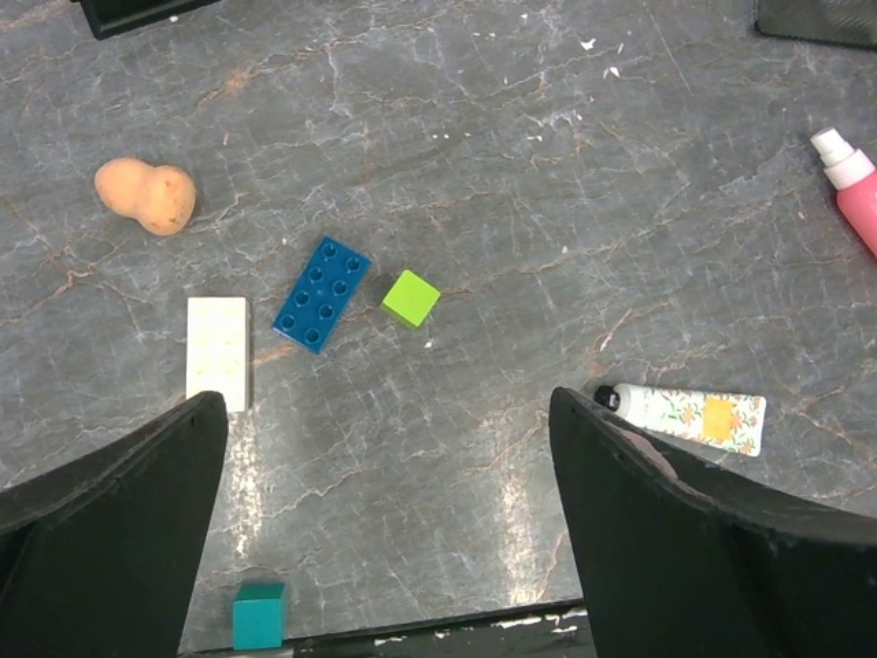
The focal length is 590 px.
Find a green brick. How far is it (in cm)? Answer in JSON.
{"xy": [410, 300], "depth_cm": 33.5}
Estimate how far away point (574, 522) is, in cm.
12.8
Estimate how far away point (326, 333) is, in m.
0.343
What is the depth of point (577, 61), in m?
0.388
